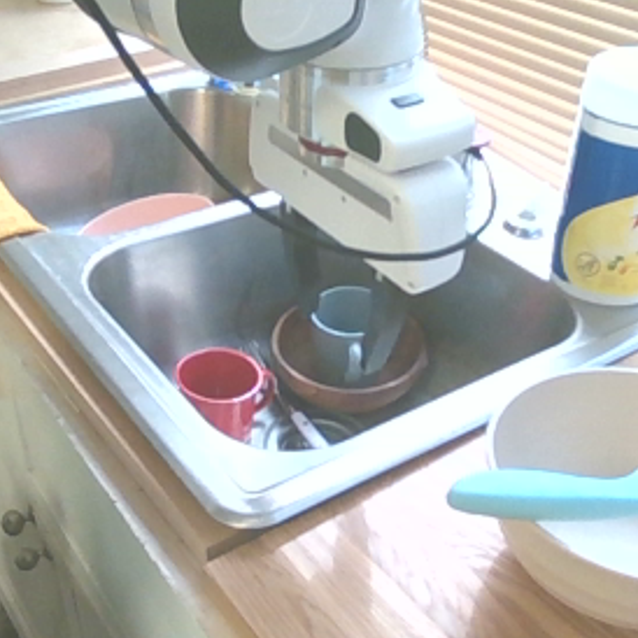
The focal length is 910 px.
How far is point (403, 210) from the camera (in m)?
0.52
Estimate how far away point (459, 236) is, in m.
0.55
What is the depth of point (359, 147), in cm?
52.7
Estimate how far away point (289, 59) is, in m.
0.47
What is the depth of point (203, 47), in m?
0.46
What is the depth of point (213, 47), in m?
0.45
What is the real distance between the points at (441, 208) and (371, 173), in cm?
4.6
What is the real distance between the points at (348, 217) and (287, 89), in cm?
9.0
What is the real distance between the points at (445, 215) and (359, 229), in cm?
6.6
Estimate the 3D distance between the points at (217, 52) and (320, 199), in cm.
17.4
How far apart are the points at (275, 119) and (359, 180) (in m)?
0.10
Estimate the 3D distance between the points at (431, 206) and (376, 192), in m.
0.04
